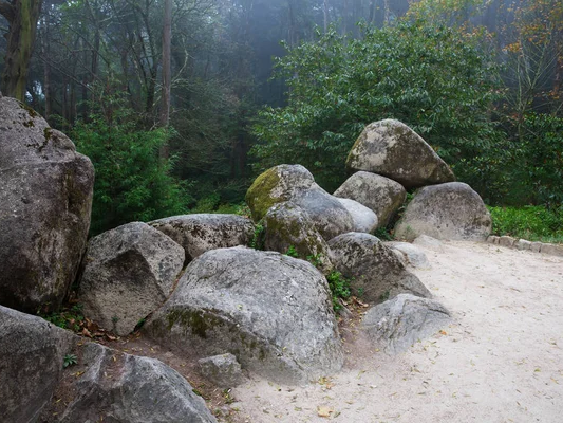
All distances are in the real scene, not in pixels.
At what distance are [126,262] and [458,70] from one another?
36.9 ft

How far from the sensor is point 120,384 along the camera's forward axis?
291cm

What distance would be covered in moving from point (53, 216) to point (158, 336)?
4.79 feet

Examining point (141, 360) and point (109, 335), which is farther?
point (109, 335)

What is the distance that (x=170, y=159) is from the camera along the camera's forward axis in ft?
29.8

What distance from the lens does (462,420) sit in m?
3.18

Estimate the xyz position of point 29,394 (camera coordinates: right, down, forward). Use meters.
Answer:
(-1.61, 1.17, 2.74)

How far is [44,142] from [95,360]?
2.12 meters

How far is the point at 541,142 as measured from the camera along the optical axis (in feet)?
32.2

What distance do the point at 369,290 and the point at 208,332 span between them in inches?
92.6

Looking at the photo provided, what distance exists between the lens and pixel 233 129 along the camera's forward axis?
2058cm

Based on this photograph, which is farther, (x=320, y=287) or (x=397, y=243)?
(x=397, y=243)

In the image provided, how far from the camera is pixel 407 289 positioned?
5.22 m

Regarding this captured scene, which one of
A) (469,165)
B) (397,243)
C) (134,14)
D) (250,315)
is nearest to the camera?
(250,315)

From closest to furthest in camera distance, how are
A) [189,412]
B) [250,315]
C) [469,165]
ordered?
[189,412], [250,315], [469,165]

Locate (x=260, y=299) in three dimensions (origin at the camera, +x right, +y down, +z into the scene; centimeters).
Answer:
(-20, 84, 405)

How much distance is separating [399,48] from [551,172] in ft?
17.4

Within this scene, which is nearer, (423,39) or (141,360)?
(141,360)

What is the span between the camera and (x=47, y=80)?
16.5 metres

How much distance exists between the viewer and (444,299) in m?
5.21

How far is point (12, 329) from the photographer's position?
270 cm

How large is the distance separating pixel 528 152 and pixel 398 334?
7843 mm

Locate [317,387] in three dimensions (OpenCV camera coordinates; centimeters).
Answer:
(31, 151, 361)
